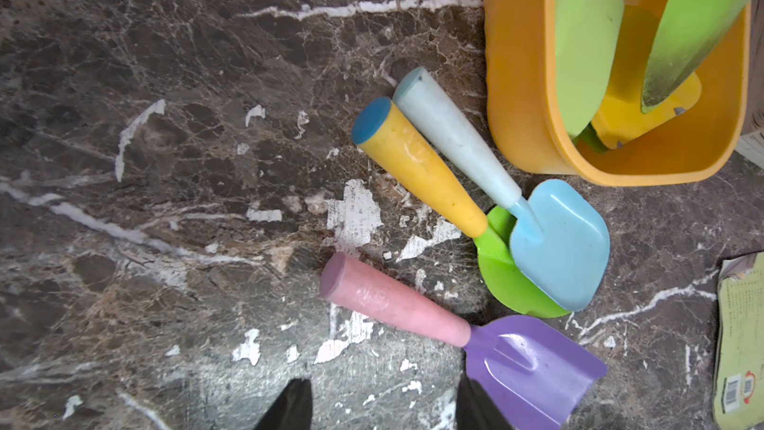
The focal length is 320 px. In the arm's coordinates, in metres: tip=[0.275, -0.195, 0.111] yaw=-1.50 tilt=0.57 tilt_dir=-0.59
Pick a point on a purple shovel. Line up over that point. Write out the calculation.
Purple shovel: pixel (536, 372)
Where the gripper would land: (321, 303)
Offset right in the image ≈ 0.139 m
Offset up in the image ≈ -0.052 m
Image right, in the arm's axes = (cos(yaw), sin(yaw)) = (cos(-1.50), sin(-1.50)) = (0.071, -0.997)
Image up, in the arm's axes = (-sin(yaw), cos(yaw)) = (0.997, 0.071)
Move = offset right × image right + offset up × image up = 0.139 × (0.071, -0.997) + (-0.052) × (0.997, 0.071) = (-0.042, -0.142) m
Target = tip + move = (0.275, -0.195) + (-0.042, -0.142) = (0.233, -0.337) m
Length of the move = √((-0.042)² + (-0.142)²) = 0.148 m
Already lined up (within 0.02 m)? 0.148 ≥ 0.02, so no
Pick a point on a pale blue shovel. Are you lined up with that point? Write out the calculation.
Pale blue shovel: pixel (559, 238)
Where the gripper would land: (321, 303)
Offset right in the image ≈ 0.166 m
Offset up in the image ≈ 0.031 m
Image right, in the arm's axes = (cos(yaw), sin(yaw)) = (cos(-1.50), sin(-1.50)) = (0.071, -0.997)
Image up, in the arm's axes = (-sin(yaw), cos(yaw)) = (0.997, 0.071)
Move = offset right × image right + offset up × image up = 0.166 × (0.071, -0.997) + 0.031 × (0.997, 0.071) = (0.043, -0.163) m
Target = tip + move = (0.275, -0.195) + (0.043, -0.163) = (0.318, -0.358) m
Length of the move = √(0.043² + (-0.163)²) = 0.169 m
Lined up (within 0.02 m)? 0.169 ≥ 0.02, so no
